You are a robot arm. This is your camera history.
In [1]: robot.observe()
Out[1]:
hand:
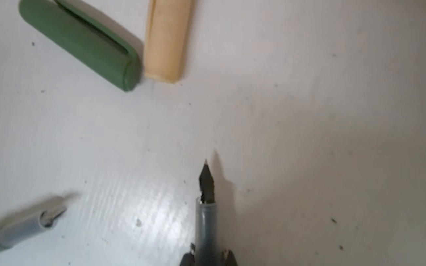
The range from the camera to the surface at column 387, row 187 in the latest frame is 83 mm.
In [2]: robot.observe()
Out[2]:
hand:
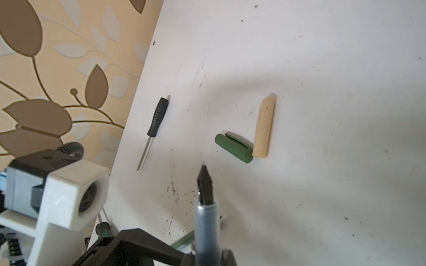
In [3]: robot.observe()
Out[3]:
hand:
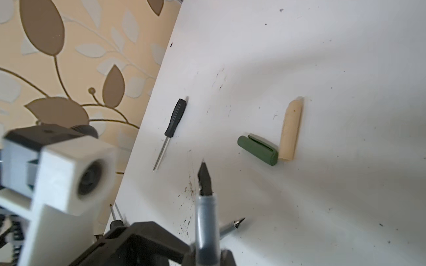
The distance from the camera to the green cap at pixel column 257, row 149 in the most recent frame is 246 mm.
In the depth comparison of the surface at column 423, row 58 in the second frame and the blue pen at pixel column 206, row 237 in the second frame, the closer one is the blue pen at pixel column 206, row 237 in the second frame.
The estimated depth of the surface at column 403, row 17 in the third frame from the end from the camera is 79 mm.
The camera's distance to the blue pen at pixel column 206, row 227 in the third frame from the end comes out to 90 mm.
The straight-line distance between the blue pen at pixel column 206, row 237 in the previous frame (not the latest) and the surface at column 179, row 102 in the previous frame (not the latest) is 320 mm.
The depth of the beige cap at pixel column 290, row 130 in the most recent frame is 221 mm.
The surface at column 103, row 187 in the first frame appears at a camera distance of 103 mm.
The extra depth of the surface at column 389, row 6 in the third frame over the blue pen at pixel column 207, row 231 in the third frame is 106 mm.
